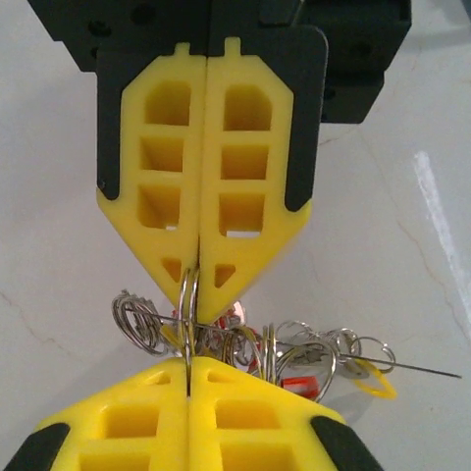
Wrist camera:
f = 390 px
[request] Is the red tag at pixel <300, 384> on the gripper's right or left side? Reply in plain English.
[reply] Relative to my fingers, the red tag at pixel <300, 384> is on my right.
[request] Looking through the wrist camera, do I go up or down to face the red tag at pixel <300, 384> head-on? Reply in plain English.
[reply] As shown by the wrist cam, the gripper reaches the red tag at pixel <300, 384> in aim by moving down.
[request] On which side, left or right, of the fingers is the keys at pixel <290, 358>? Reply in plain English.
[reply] Aligning the TCP with the keys at pixel <290, 358> requires a shift to the right.
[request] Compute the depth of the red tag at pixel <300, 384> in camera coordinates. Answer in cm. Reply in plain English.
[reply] The estimated depth of the red tag at pixel <300, 384> from the camera is 23.3 centimetres.
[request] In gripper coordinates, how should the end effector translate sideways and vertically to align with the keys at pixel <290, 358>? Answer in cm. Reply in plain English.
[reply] Aligning the claw with the keys at pixel <290, 358> in the gripper frame takes 6.3 centimetres to the right and 9.7 centimetres down.
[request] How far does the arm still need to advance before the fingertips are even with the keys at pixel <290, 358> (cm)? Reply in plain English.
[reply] Only counting the approach direction, the keys at pixel <290, 358> are forward of the fingertip plane by 11.0 centimetres.
